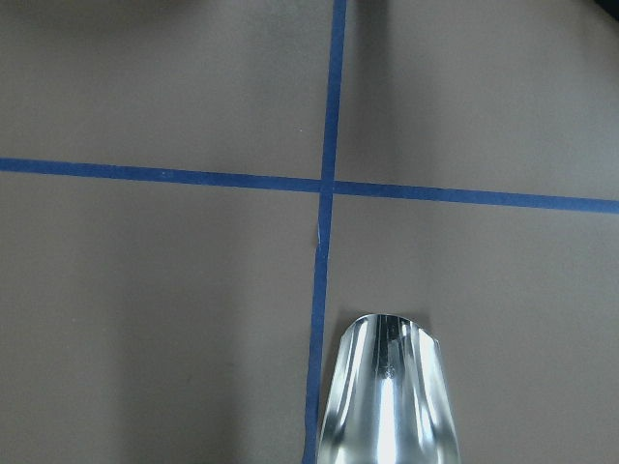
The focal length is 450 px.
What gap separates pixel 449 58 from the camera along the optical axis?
0.346 metres

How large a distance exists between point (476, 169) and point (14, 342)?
37.1 cm

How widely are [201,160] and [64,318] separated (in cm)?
15.5

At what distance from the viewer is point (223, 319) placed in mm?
337

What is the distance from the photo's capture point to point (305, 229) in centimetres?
34.0

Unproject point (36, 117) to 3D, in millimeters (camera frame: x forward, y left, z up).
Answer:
(332, 204, 84)

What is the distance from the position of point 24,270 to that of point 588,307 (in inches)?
16.97

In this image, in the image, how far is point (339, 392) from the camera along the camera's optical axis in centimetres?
32.8

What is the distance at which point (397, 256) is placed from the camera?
1.125 feet

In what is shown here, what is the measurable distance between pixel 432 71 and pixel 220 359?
0.274 metres

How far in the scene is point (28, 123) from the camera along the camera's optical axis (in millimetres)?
331

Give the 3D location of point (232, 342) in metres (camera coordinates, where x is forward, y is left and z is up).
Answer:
(0.337, 0.059, -0.085)

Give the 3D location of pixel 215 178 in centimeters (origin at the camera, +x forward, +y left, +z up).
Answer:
(33.7, 7.2, 3.9)

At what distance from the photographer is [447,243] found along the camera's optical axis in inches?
13.57

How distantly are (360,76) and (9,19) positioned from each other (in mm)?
266

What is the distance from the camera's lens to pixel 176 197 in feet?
1.102

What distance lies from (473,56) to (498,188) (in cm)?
10.4

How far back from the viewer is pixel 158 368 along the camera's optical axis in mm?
334
